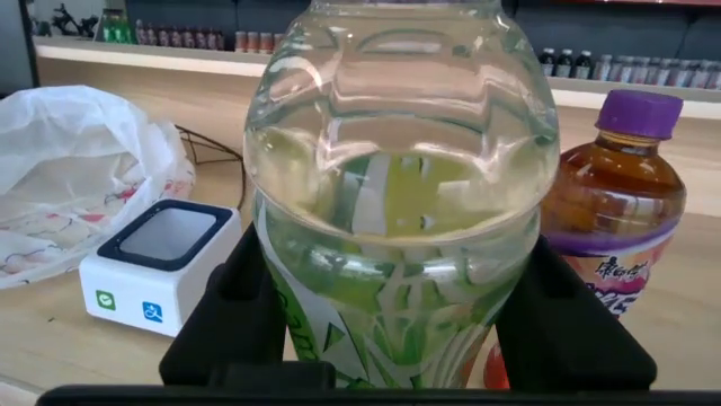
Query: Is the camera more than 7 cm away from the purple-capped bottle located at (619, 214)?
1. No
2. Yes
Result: 2.
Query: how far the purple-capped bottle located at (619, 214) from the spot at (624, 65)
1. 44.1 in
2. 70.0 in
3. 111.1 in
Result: 2.
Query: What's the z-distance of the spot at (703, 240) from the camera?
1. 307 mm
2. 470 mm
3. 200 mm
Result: 2.
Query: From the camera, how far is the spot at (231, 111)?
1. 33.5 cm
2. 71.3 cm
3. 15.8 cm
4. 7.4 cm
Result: 2.
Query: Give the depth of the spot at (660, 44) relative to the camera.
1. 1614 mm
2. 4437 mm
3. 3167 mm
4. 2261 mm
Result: 1.
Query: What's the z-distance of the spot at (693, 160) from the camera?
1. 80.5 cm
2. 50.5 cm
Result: 2.
